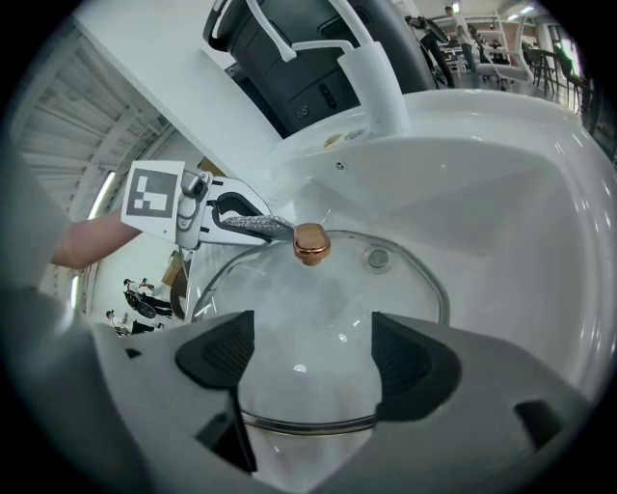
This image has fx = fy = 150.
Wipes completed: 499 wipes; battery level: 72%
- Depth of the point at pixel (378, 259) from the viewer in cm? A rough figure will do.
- Its depth is about 26 cm.
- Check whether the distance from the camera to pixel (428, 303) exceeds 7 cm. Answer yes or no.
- Yes
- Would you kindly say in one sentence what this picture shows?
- It shows two grippers at a white sink, one of them holding a silvery cloth against a glass lid that has a copper-coloured knob.
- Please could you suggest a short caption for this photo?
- Grippers cleaning a glass lid in a sink
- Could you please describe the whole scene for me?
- A wide-angle view looks down into a white sink where a clear round glass lid with a copper-coloured knob is lying. A gripper with a square black-and-white marker holds a silvery cloth by the knob, and another gripper's jaws are open in the foreground. A white faucet stands at the back of the sink, with a large room and some people in the background.
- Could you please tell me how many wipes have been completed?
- 499 wipes have been completed.
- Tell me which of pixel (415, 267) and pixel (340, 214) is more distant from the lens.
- Pixel (340, 214), it's more distant.
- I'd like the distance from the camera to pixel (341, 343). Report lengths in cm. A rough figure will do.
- Its depth is about 19 cm.
